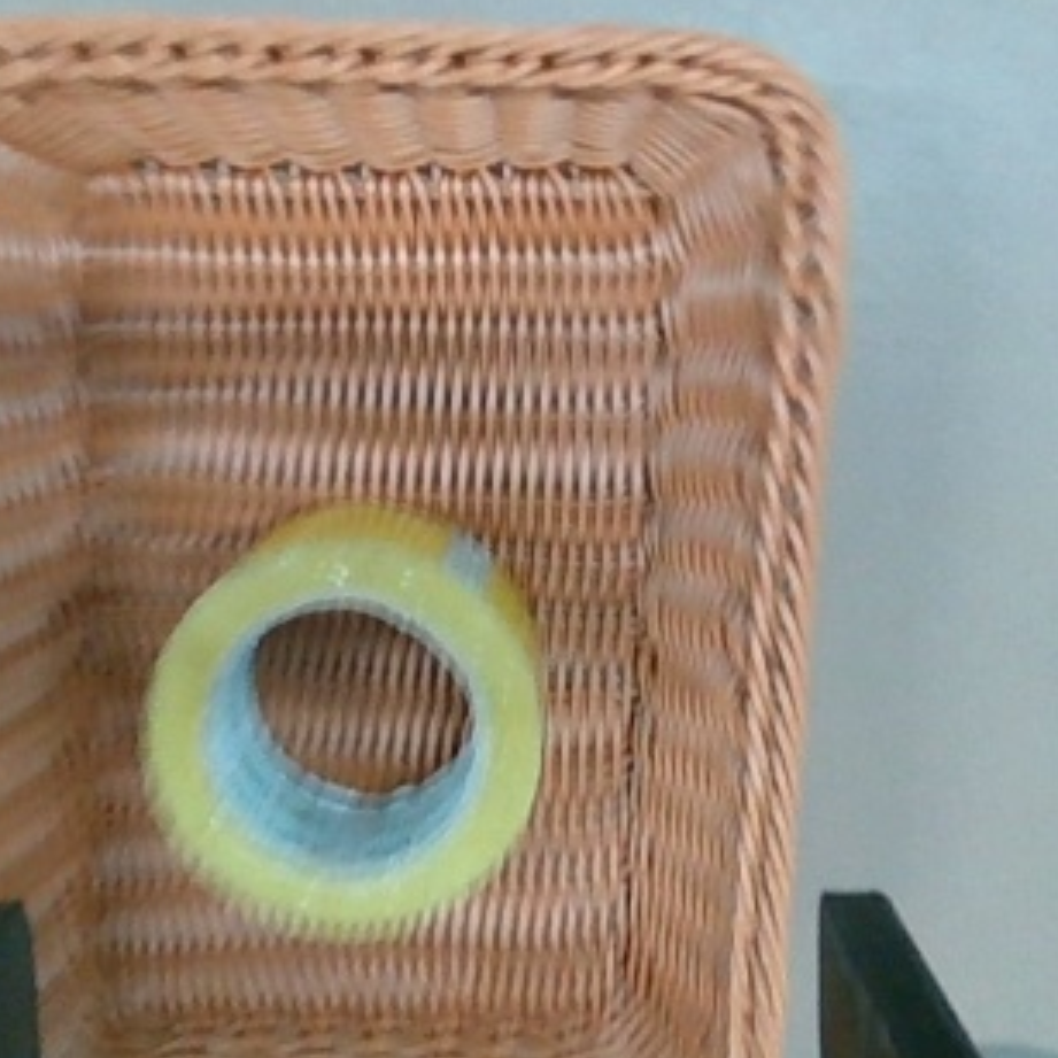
Does dragging the tape rightward take it away from the middle of the image?
A) yes
B) no
B
Moving sideways at a steady speed, the yellow woven tray located at 211,280 would exit the picture quickest by heading which way, left or right?
A) right
B) left
B
